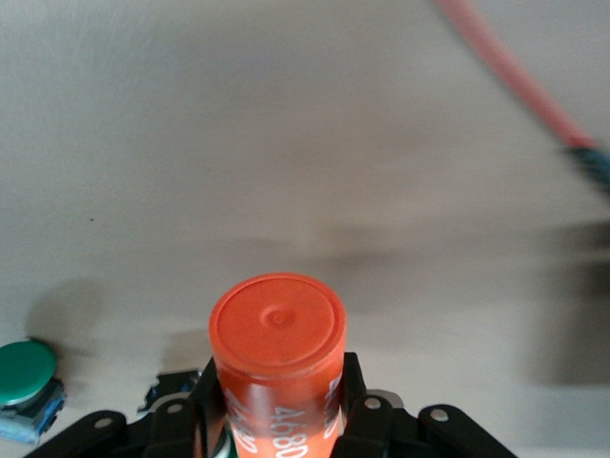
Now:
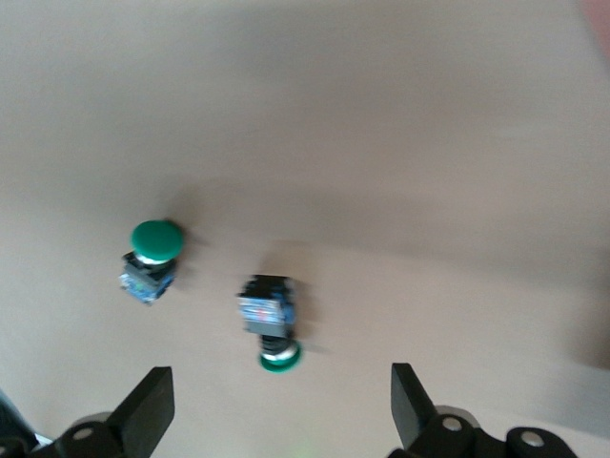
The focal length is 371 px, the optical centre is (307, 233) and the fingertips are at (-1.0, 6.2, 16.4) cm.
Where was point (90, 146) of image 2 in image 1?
out of view
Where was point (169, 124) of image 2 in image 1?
out of view
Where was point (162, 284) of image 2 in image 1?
[46, 415]
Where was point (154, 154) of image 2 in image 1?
out of view
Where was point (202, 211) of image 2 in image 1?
[70, 316]
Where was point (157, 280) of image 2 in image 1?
[33, 415]
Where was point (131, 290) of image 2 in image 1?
[4, 436]
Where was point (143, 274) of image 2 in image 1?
[11, 415]
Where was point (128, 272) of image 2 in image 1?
out of view
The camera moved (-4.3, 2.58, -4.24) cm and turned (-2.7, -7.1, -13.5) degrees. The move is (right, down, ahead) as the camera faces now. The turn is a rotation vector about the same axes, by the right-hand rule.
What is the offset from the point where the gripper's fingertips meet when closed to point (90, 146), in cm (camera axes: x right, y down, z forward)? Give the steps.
In image 1: out of view, so can't triangulate
Estimated depth: about 28.3 cm
Right of the camera: about -16.8 cm
Down from the camera: about -6.7 cm
From the fingertips = (right, down, depth) - fingertips = (-16.8, -6.7, 28.3) - (-1.0, 6.2, 16.4) = (-15.8, -12.9, 11.9) cm
Between the fingers? no
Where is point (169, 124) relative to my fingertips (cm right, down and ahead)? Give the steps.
In image 1: out of view, so can't triangulate
Estimated depth: about 24.8 cm
Right of the camera: about -9.4 cm
Down from the camera: about -7.3 cm
From the fingertips = (right, down, depth) - fingertips = (-9.4, -7.3, 24.8) - (-1.0, 6.2, 16.4) = (-8.4, -13.5, 8.4) cm
Between the fingers? no
